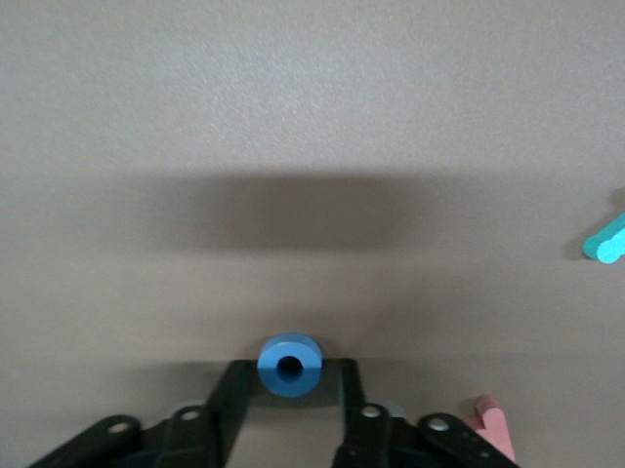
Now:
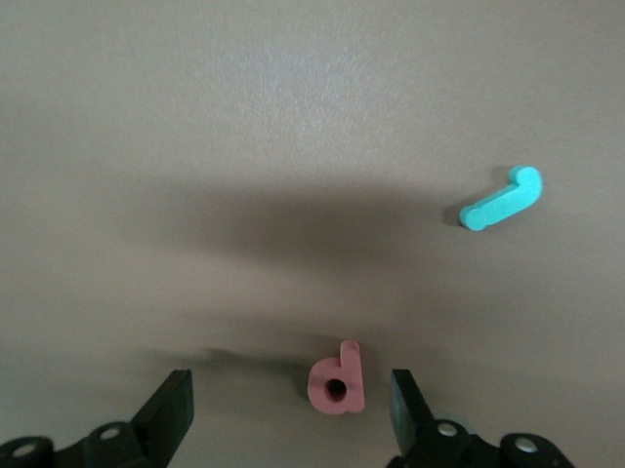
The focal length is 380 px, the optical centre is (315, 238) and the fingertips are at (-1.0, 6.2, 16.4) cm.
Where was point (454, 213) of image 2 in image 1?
[577, 246]
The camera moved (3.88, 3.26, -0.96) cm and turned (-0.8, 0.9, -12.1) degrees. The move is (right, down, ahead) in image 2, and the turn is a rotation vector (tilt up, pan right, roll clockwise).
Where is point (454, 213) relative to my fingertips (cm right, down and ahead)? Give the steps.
In image 1: (577, 246)
Lens distortion: small
Without the rotation = (577, 246) rotated by (0.8, -0.9, 12.1) degrees = (561, 294)
Disparity in x = 561 - 454 = 107 px
Pixels from centre = 561 - 315 = 246 px
Depth = (focal length · move right - pixels from centre · move ahead) / disparity = (380 · 3.88 - 246 · (-0.96)) / 107 = (1474.4 - (-236.16)) / 107 = 1710.56 / 107 = 16.0 cm
Right of the camera = (x - centre x) · depth / focal length = (454 - 315) · 16.0 / 380 = 5.9 cm
Down from the camera = (y - centre y) · depth / focal length = (213 - 238) · 16.0 / 380 = -1.1 cm
Offset = (right, down, depth) - fingertips = (5.9, -1.1, 16.0) - (-1.0, 6.2, 16.4) = (6.9, -7.3, -0.4) cm
Between the fingers? no
